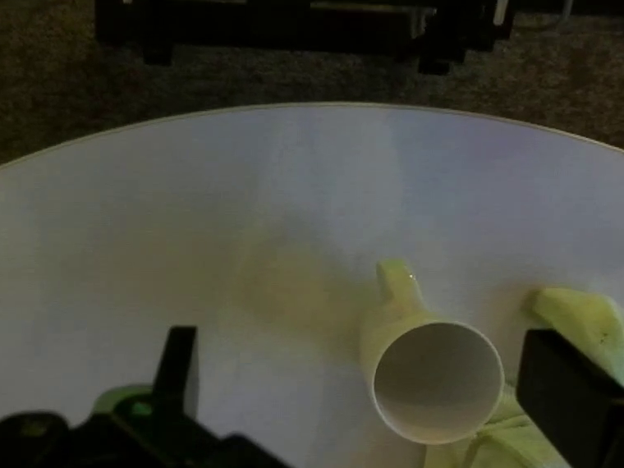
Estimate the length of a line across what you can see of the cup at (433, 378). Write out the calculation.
Actual size ≈ 11.3 cm
Endpoints: (365, 315), (483, 424)
Size in the image = √((483 - 365)² + (424 - 315)²) = 161 px
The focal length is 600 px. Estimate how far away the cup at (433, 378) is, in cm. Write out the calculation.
Distance from the camera = focal length · actual size / size in the image = 600 · 11.3 / 161 = 42.1 cm
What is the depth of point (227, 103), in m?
1.169
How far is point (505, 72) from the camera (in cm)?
115.8
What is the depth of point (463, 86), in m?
1.163
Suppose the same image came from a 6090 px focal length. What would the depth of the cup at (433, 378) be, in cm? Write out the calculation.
Distance from the camera = focal length · actual size / size in the image = 6090 · 11.3 / 161 = 427.4 cm
